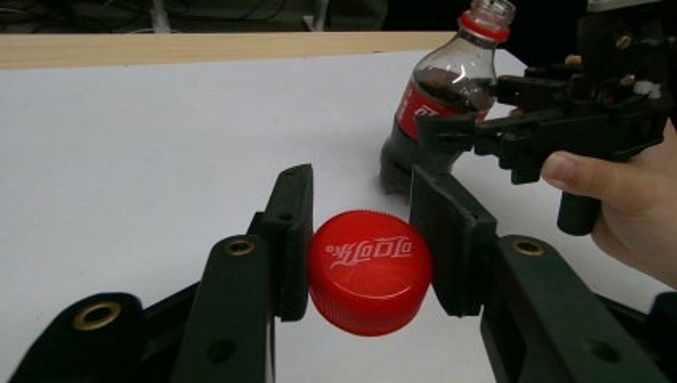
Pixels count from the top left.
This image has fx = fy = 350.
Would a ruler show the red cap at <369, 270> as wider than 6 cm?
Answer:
No.
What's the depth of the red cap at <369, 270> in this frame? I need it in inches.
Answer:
Its depth is about 3.4 in.
